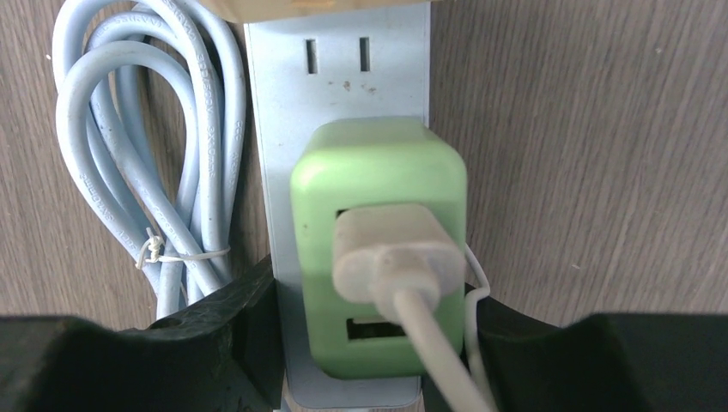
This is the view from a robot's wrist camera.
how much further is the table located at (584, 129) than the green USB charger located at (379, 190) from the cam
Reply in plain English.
Depth difference is 5.7 centimeters.
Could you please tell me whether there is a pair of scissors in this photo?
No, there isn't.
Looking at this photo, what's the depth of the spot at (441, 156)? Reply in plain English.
7.2 centimeters, roughly.
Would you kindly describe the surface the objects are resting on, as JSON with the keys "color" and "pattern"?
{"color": "greyish brown", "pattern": "wood grain"}
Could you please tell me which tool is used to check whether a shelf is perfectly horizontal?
A spirit level
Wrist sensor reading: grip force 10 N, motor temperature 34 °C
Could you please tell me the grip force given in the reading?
10 N
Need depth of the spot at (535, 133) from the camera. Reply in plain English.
13.2 centimeters.
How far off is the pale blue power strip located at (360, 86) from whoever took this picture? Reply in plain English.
9.5 centimeters from the camera.
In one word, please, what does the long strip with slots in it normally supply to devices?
Electricity
